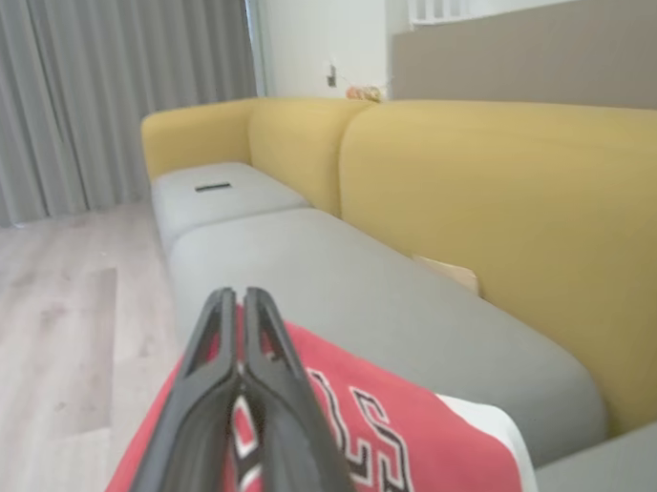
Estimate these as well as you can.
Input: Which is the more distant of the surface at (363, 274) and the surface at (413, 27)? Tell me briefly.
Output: It would be the surface at (413, 27).
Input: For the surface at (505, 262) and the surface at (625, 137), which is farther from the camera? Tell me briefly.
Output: The surface at (505, 262) is the more distant one.
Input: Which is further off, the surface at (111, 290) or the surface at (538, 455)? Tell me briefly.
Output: The surface at (111, 290) is the more distant one.
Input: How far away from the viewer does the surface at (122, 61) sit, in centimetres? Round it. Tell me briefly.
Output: Estimated at 320 cm.
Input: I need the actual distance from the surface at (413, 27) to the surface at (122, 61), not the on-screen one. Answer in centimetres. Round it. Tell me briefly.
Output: I'd say 234 cm.
